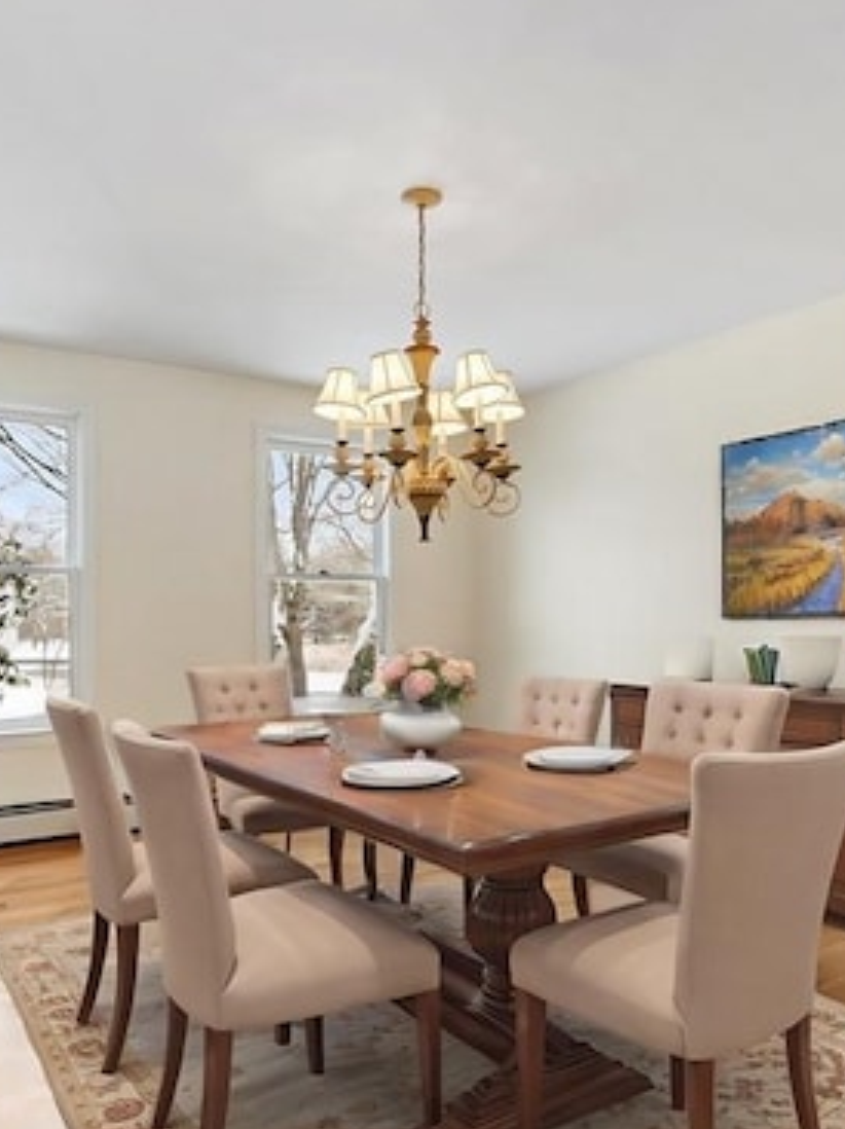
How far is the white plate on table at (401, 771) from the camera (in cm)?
232.6
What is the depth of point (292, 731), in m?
3.070
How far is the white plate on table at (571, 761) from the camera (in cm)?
252.7
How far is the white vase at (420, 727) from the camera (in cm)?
277.5
